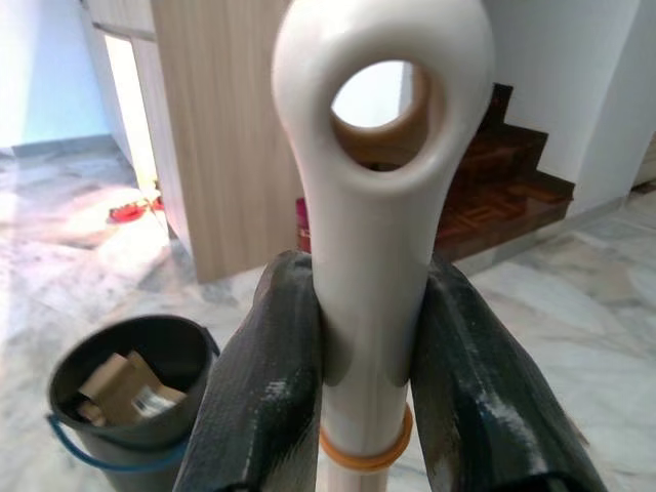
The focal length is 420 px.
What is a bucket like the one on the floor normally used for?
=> It is normally used for holding or carrying things such as water or rubbish.
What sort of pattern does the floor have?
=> The floor has a marble-like pattern of pale white and grey veining.
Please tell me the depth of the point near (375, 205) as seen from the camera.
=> Approximately 6.0 centimetres.
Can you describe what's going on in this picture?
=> A dark two-fingered gripper is holding a pale handle with a round hole at its top end. Behind it is an indoor space with a marble-look floor, a wood-grain panel and dark wooden stairs. A dark bucket with some brown cardboard-like material inside stands on the left.
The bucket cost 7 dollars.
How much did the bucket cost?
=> 7 dollars
